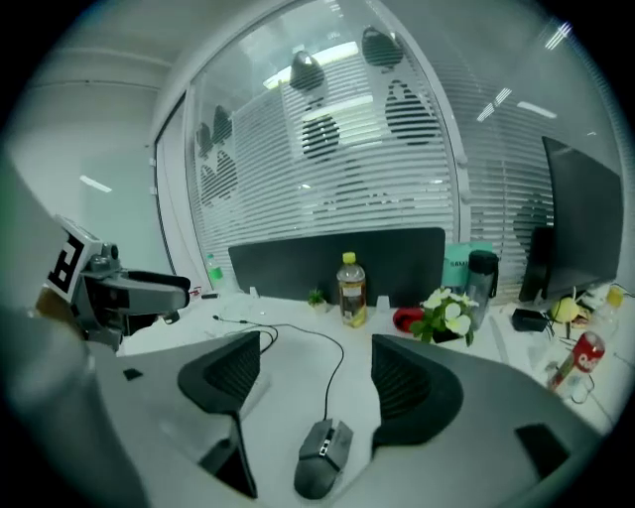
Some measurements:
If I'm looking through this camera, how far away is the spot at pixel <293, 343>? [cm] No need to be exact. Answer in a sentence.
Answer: The spot at pixel <293, 343> sits 36 centimetres from the camera.
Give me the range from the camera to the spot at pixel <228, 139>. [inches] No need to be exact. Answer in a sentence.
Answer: The distance between the lens and the spot at pixel <228, 139> is 22 inches.
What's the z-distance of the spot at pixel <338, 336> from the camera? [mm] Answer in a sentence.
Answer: Along the camera's viewing axis, the spot at pixel <338, 336> is 359 millimetres out.
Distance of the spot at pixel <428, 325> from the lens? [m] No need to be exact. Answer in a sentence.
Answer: Relative to the camera, the spot at pixel <428, 325> sits at a depth of 0.21 metres.
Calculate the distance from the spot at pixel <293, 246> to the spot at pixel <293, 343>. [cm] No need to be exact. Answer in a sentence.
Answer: The 3D distance between the spot at pixel <293, 246> and the spot at pixel <293, 343> comes to 29 centimetres.
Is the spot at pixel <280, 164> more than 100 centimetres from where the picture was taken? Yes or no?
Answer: No.
